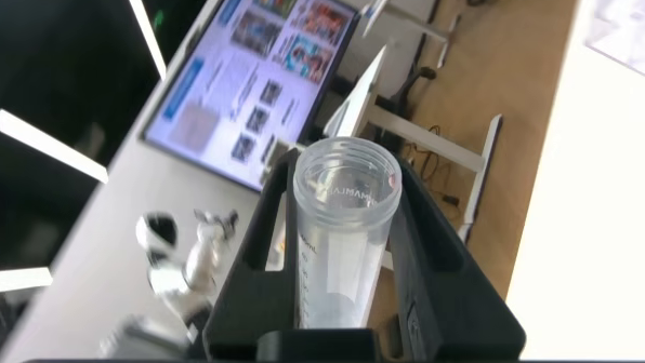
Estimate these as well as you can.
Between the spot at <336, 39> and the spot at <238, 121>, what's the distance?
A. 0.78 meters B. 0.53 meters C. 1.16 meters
C
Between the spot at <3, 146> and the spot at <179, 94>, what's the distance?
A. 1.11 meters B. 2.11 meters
B
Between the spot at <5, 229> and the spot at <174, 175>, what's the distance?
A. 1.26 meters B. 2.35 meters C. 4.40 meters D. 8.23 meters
B
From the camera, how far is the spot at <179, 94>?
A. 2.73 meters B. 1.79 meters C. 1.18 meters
A
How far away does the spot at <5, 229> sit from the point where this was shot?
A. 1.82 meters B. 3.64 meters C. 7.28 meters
B
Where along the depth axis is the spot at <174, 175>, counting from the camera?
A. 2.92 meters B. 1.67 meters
A
